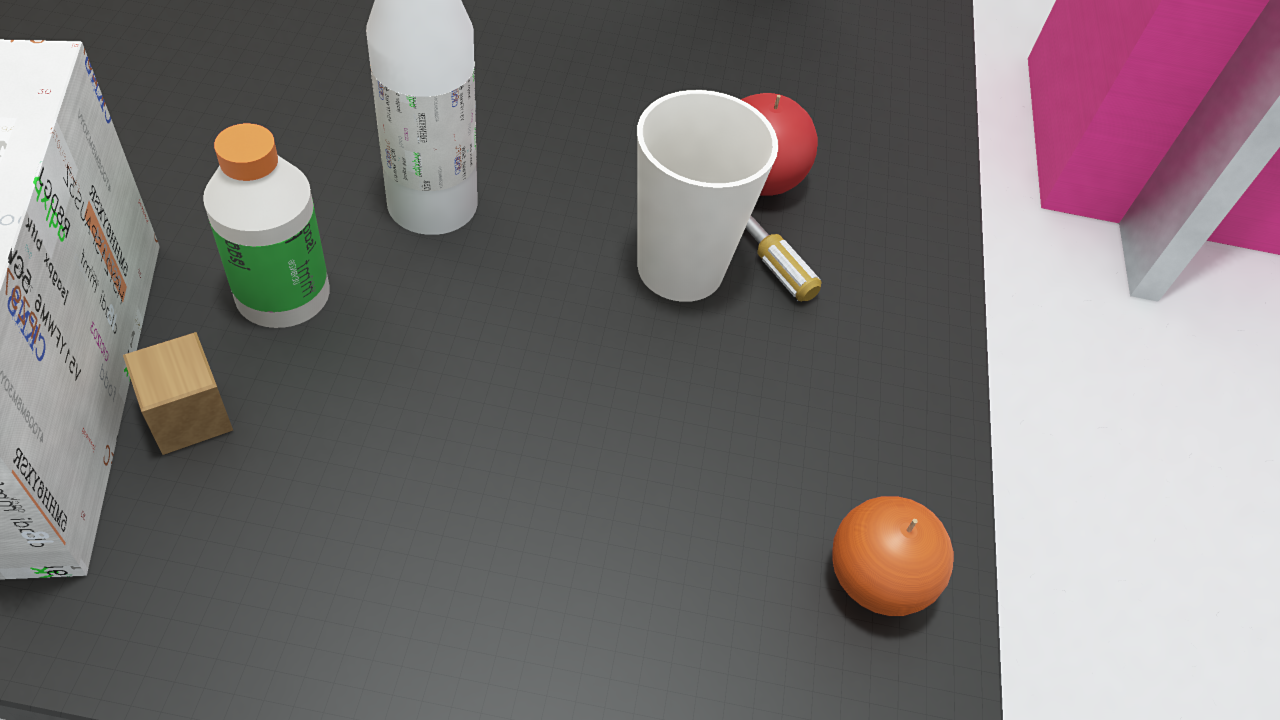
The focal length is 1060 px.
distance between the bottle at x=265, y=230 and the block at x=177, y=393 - 4 inches
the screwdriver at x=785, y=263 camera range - 27 inches
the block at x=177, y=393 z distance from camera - 22 inches
